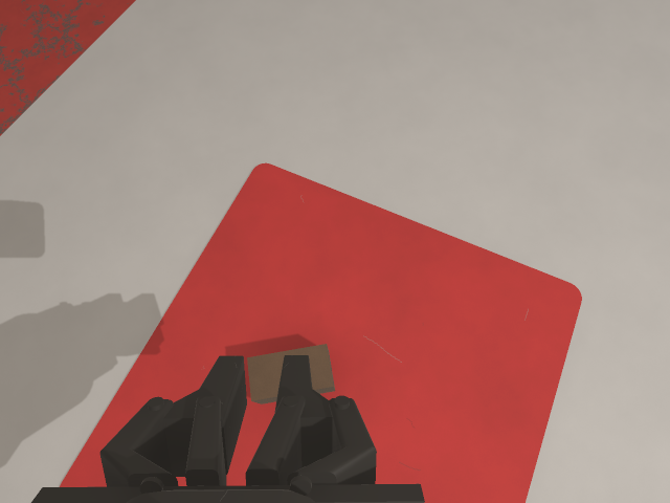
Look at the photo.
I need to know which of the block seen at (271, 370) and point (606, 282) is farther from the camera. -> It would be point (606, 282).
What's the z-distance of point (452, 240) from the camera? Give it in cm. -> Approximately 39.1 cm.
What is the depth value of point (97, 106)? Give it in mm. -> Roughly 460 mm.
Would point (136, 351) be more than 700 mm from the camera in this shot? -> No
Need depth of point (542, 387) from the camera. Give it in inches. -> The camera is 13.5 in from point (542, 387).
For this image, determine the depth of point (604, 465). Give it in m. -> Maybe 0.325 m.
